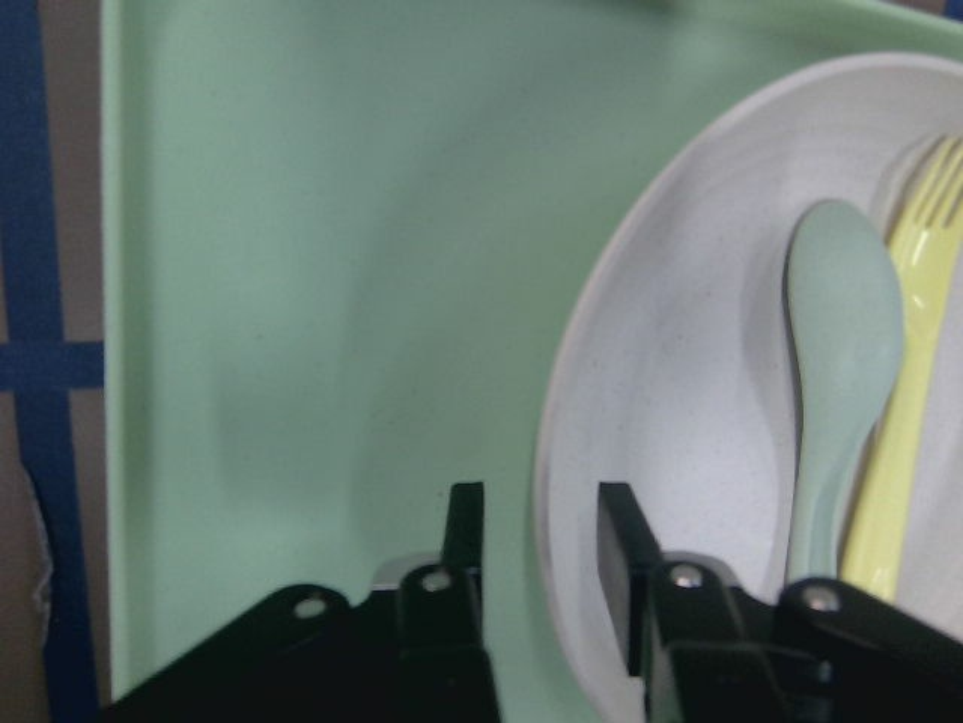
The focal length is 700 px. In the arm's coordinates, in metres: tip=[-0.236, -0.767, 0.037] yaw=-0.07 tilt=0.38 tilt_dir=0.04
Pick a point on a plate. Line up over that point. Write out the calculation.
Plate: at (670, 402)
Going straight down, the gripper lands at: (502, 492)
Offset right in the image ≈ 0.047 m
Offset up in the image ≈ 0.020 m
Image right, in the arm's axes = (cos(yaw), sin(yaw)) = (cos(-0.07), sin(-0.07)) = (0.998, -0.070)
Image up, in the arm's axes = (-sin(yaw), cos(yaw)) = (0.070, 0.998)
Move = offset right × image right + offset up × image up = 0.047 × (0.998, -0.070) + 0.020 × (0.070, 0.998) = (0.048, 0.017) m
New position = tip + move = (-0.236, -0.767) + (0.048, 0.017) = (-0.188, -0.750) m
Length of the move = √(0.048² + 0.017²) = 0.051 m
Lined up to begin with (within 0.02 m)? 0.051 ≥ 0.02, so no
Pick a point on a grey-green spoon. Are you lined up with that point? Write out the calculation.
Grey-green spoon: at (840, 274)
Going straight down, the gripper lands at: (502, 492)
Offset right in the image ≈ 0.088 m
Offset up in the image ≈ 0.054 m
Image right, in the arm's axes = (cos(yaw), sin(yaw)) = (cos(-0.07), sin(-0.07)) = (0.998, -0.070)
Image up, in the arm's axes = (-sin(yaw), cos(yaw)) = (0.070, 0.998)
Move = offset right × image right + offset up × image up = 0.088 × (0.998, -0.070) + 0.054 × (0.070, 0.998) = (0.092, 0.048) m
New position = tip + move = (-0.236, -0.767) + (0.092, 0.048) = (-0.144, -0.719) m
Length of the move = √(0.092² + 0.048²) = 0.104 m
Lined up (within 0.02 m)? 0.104 ≥ 0.02, so no
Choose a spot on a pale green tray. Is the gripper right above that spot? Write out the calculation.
Pale green tray: at (366, 199)
Going straight down, the gripper lands at: (502, 492)
Offset right in the image ≈ -0.032 m
Offset up in the image ≈ 0.074 m
Image right, in the arm's axes = (cos(yaw), sin(yaw)) = (cos(-0.07), sin(-0.07)) = (0.998, -0.070)
Image up, in the arm's axes = (-sin(yaw), cos(yaw)) = (0.070, 0.998)
Move = offset right × image right + offset up × image up = -0.032 × (0.998, -0.070) + 0.074 × (0.070, 0.998) = (-0.027, 0.076) m
New position = tip + move = (-0.236, -0.767) + (-0.027, 0.076) = (-0.263, -0.691) m
Length of the move = √((-0.027)² + 0.076²) = 0.081 m
Lined up (within 0.02 m)? 0.081 ≥ 0.02, so no
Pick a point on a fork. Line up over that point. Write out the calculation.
Fork: at (927, 232)
Going straight down, the gripper lands at: (502, 492)
Offset right in the image ≈ 0.124 m
Offset up in the image ≈ 0.065 m
Image right, in the arm's axes = (cos(yaw), sin(yaw)) = (cos(-0.07), sin(-0.07)) = (0.998, -0.070)
Image up, in the arm's axes = (-sin(yaw), cos(yaw)) = (0.070, 0.998)
Move = offset right × image right + offset up × image up = 0.124 × (0.998, -0.070) + 0.065 × (0.070, 0.998) = (0.128, 0.056) m
New position = tip + move = (-0.236, -0.767) + (0.128, 0.056) = (-0.108, -0.711) m
Length of the move = √(0.128² + 0.056²) = 0.140 m
Lined up to begin with (within 0.02 m)? 0.140 ≥ 0.02, so no
